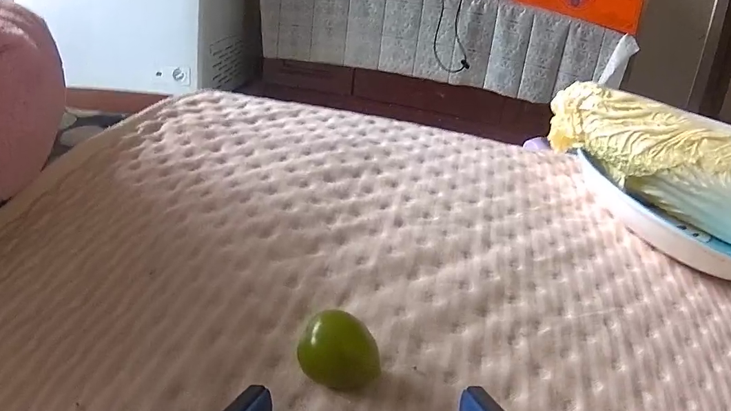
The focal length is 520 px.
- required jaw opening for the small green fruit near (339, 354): 0.031 metres
